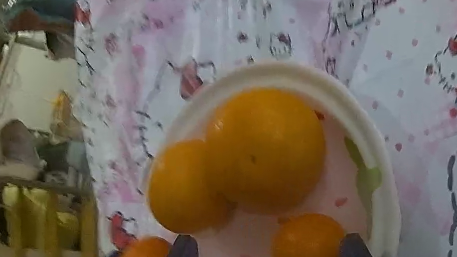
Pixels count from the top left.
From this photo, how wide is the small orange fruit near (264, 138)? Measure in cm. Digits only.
6.0
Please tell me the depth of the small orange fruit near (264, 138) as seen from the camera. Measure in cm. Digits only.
14.2
